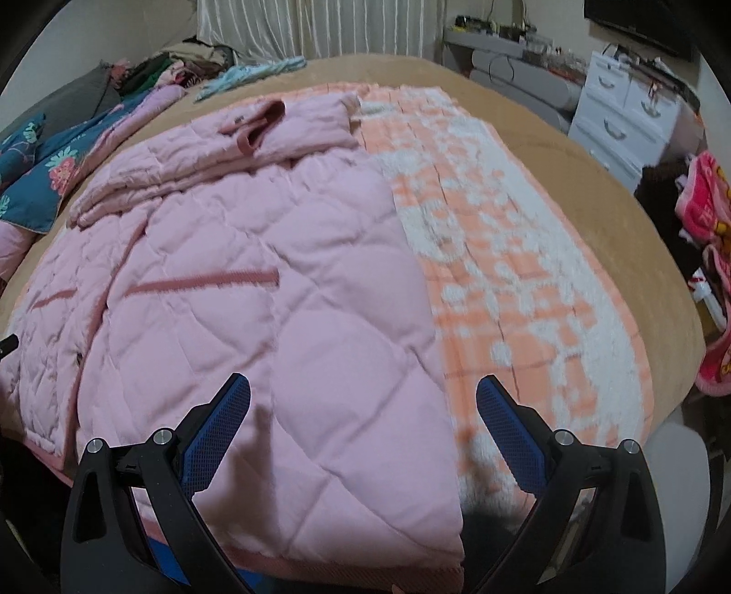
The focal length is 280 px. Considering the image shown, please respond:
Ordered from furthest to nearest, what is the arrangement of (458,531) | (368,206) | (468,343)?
(368,206) → (468,343) → (458,531)

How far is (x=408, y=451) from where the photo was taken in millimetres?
102

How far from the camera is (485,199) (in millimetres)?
256

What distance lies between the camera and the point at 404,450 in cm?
10.2

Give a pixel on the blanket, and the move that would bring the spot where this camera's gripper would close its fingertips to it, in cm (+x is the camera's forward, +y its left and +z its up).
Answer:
(526, 274), offset (7.3, -13.2, 5.7)

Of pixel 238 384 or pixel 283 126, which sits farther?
pixel 283 126

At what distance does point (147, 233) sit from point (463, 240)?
1.022 ft

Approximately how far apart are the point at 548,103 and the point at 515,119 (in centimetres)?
101.3

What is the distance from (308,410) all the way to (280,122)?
0.34m

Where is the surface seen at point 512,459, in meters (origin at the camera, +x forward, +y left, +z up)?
(0.073, -0.049, -0.053)

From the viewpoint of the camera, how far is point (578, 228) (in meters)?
0.24

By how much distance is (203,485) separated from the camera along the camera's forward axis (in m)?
0.06

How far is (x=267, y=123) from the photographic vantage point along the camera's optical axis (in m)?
0.30

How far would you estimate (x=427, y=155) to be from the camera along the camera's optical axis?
309mm

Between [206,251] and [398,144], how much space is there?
27.8 centimetres

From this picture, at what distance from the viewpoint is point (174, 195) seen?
0.27m

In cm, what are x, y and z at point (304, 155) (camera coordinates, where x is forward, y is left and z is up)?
(27.8, 6.6, 16.2)

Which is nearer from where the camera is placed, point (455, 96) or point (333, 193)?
point (333, 193)
